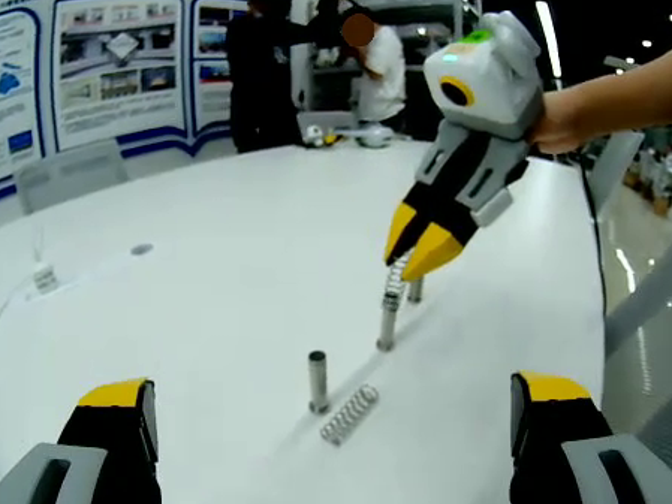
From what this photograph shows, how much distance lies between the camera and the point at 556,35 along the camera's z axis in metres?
2.93

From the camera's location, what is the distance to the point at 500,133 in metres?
0.19

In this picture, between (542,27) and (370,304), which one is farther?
(542,27)

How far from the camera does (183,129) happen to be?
1.96 metres

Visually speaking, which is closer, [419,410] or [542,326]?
[419,410]

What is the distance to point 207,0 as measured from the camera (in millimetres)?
1625

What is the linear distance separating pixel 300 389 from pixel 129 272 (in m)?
0.30

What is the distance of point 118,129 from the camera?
1590mm

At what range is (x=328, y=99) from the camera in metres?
2.90

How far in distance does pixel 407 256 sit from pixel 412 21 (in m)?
2.94

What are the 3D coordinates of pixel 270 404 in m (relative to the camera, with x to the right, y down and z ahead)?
(-0.049, 0.118, 0.220)

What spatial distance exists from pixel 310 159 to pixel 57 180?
87.0 centimetres

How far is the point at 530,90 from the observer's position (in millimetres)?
162

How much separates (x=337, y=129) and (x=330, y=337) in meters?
1.27

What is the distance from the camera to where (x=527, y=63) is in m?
0.14

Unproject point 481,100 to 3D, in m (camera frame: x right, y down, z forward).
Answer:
(0.094, -0.095, 0.172)

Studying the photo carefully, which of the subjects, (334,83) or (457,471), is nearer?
(457,471)
